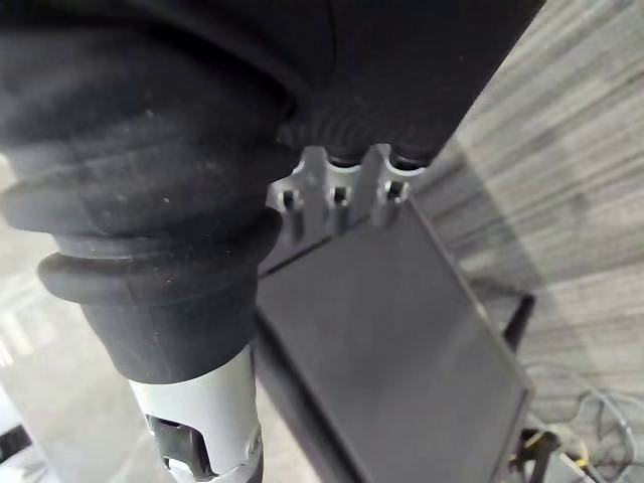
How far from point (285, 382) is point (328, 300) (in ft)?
0.314

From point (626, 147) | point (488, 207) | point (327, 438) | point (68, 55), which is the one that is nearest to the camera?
point (68, 55)

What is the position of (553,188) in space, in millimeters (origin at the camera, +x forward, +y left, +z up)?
(532, -428, 114)

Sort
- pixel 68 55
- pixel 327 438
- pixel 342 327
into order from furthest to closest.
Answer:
pixel 342 327 > pixel 327 438 > pixel 68 55

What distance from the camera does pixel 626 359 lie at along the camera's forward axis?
0.561 meters

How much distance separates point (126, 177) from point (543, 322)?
0.812 m

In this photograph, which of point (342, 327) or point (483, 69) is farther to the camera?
point (342, 327)

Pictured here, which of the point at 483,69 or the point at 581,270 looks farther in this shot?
the point at 581,270

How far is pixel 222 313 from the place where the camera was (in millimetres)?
63

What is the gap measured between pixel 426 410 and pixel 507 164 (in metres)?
0.474

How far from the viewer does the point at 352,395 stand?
307 millimetres

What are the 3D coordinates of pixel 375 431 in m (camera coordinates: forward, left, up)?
(0.307, -0.064, -0.182)

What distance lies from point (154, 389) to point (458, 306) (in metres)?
0.455

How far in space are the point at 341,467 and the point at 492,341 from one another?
31.3cm

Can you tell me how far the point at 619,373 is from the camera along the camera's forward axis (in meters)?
0.582

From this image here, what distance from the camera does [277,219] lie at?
70mm

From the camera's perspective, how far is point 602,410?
632mm

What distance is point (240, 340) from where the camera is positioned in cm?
7.1

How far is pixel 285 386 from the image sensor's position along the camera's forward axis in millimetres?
274

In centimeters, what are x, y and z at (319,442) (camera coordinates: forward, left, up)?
(27.4, -0.6, -17.2)

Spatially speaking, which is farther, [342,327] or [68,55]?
[342,327]

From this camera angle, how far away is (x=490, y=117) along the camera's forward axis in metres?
0.553

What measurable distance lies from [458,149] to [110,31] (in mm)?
692
